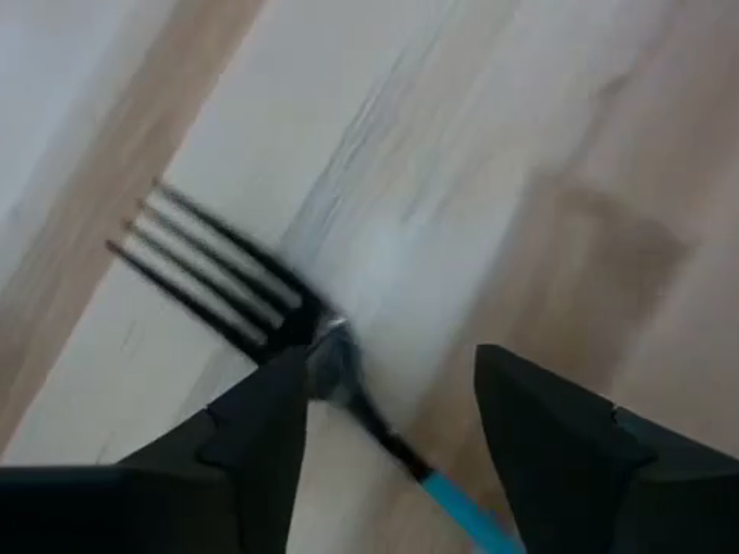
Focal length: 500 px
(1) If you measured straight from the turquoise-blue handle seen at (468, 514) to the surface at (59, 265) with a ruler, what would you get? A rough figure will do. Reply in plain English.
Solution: It comes to 0.15 meters.
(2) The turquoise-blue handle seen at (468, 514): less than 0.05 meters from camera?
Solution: No
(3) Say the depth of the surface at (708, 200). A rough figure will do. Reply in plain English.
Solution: Looks like 0.12 meters.
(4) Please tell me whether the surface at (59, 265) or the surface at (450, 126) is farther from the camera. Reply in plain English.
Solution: That's the surface at (59, 265).
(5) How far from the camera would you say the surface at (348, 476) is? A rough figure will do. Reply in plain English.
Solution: It's 0.13 meters away.
